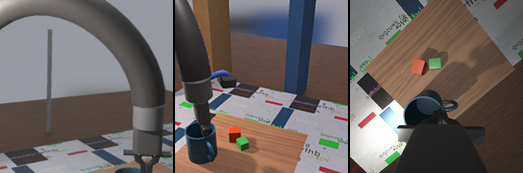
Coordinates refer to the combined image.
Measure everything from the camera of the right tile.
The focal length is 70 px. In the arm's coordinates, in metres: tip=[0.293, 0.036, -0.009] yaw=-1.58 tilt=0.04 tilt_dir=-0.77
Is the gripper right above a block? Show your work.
Block: at (434, 64)
Spot straight below the gripper: (438, 100)
Gap right in the image ≈ -0.011 m
Gap up in the image ≈ 0.105 m
Image right, in the arm's axes = (cos(yaw), sin(yaw)) = (cos(-1.58), sin(-1.58)) = (-0.009, -1.000)
Image up, in the arm's axes = (-sin(yaw), cos(yaw)) = (1.000, -0.009)
Move = gap right × image right + gap up × image up = -0.011 × (-0.009, -1.000) + 0.105 × (1.000, -0.009) = (0.105, 0.010) m
Goal = tip + move = (0.293, 0.036) + (0.105, 0.010) = (0.398, 0.046) m
Distance to move = √(0.105² + 0.010²) = 0.105 m
Lined up (within 0.02 m)? 0.105 ≥ 0.02, so no
